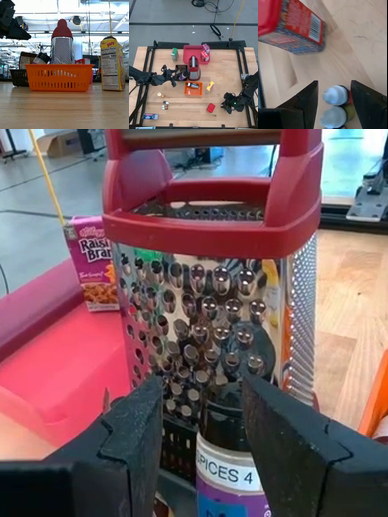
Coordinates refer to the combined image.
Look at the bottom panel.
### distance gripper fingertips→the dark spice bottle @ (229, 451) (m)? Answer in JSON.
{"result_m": 0.076}

